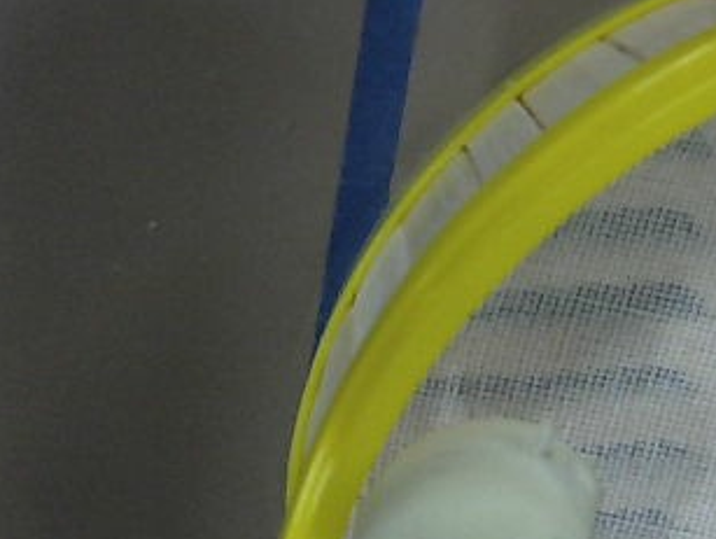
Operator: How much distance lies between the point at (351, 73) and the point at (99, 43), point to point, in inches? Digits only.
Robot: 1.8
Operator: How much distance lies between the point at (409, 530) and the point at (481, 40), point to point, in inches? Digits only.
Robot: 3.9
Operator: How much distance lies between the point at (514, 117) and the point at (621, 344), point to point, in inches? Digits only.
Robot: 1.8
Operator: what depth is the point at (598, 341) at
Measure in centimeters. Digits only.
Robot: 18.7
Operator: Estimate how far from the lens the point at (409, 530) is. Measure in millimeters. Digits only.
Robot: 134
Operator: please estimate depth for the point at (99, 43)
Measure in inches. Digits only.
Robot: 7.9
